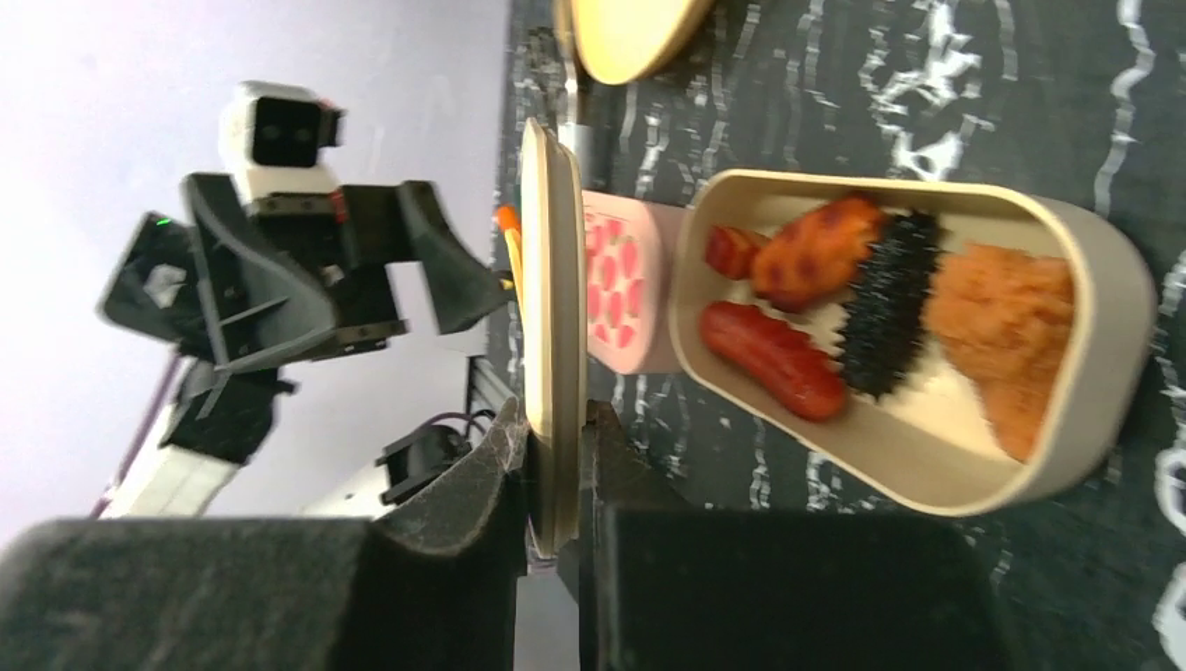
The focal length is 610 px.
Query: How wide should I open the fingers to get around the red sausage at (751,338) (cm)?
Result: Roughly 2.8 centimeters.
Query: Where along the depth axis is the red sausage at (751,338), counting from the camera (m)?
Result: The red sausage at (751,338) sits about 0.282 meters away.
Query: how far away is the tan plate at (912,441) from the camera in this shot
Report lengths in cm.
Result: About 22.9 centimeters.
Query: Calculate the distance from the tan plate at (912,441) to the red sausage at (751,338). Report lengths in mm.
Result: Close to 81 millimeters.
